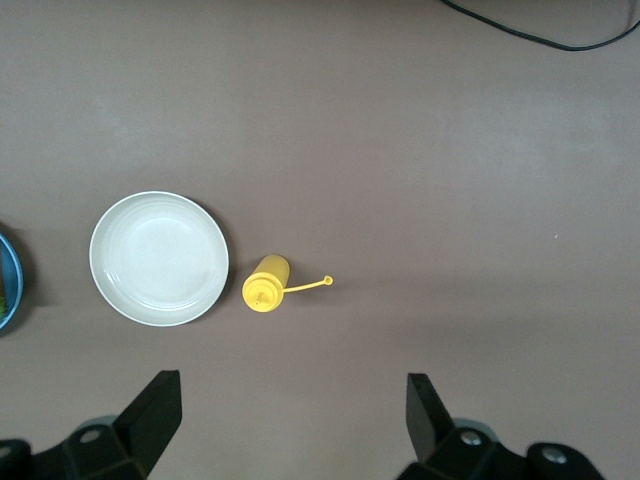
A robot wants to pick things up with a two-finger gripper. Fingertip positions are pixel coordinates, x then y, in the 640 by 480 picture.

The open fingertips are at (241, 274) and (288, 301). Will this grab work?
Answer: Yes

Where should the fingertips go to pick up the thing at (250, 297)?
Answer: [[238, 277], [290, 299]]

